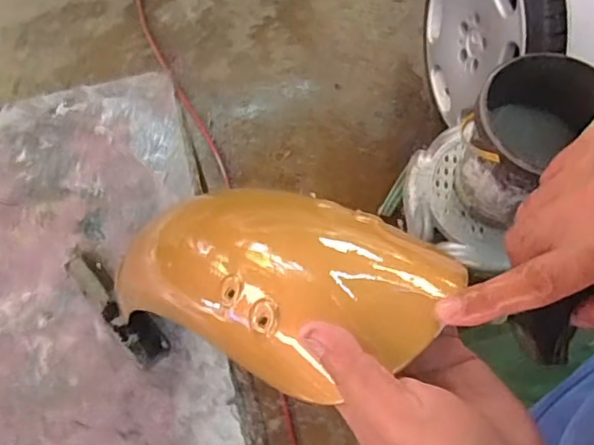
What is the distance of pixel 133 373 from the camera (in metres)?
0.607

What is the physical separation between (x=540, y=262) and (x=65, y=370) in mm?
532

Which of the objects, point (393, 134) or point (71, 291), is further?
point (393, 134)

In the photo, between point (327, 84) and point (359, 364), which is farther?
point (327, 84)

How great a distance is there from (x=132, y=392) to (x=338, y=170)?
3.393 ft

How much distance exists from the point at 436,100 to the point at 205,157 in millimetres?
665

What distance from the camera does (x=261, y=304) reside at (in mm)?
311

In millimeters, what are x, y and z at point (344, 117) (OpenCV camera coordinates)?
(138, -303, 1589)

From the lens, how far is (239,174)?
1530 mm

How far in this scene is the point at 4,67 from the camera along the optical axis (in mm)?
1678

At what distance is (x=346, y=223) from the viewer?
0.367 meters

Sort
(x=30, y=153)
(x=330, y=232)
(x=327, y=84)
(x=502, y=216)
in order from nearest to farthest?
(x=330, y=232)
(x=30, y=153)
(x=502, y=216)
(x=327, y=84)

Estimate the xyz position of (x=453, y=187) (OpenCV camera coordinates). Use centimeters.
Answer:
(29.8, -6.6, 104.3)

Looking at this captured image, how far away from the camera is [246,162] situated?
153.9cm

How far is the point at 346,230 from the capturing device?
0.363 m

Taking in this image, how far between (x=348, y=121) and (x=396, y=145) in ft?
0.516

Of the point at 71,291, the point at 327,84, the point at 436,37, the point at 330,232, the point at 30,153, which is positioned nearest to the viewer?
the point at 330,232

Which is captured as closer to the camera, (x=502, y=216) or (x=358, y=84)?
(x=502, y=216)

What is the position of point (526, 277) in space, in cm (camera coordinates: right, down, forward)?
(10.9, 2.6, 26.1)

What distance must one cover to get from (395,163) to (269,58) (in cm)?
50.6

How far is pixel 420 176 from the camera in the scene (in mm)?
1043

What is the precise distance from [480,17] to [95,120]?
0.943 meters

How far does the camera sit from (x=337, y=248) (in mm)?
357
